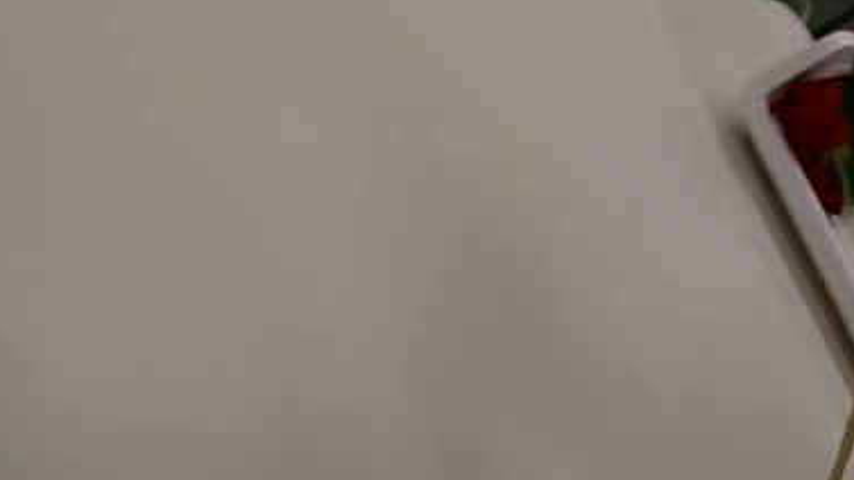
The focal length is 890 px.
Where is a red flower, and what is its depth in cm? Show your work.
Location: (812, 118)
Opposite edges: (804, 79), (826, 211)
Apparent span = sqrt((826 - 804)^2 + (211 - 79)^2) = 134 px
Physical span: about 12.6 cm
Distance = focal length * physical span / apparent span = 890 * 12.6 / 134 = 83.7 cm
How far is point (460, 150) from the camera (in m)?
0.570
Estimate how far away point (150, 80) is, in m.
0.437
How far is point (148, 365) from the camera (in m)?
0.373
